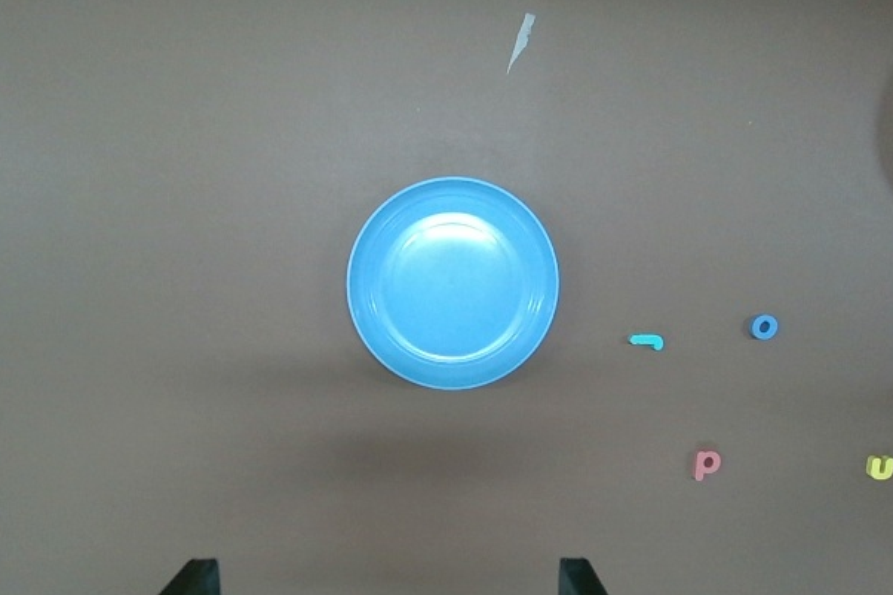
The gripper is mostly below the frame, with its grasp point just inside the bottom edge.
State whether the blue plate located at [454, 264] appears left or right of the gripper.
right
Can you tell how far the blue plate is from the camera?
54.6 cm
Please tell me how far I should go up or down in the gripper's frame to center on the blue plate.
up: 11.2 cm
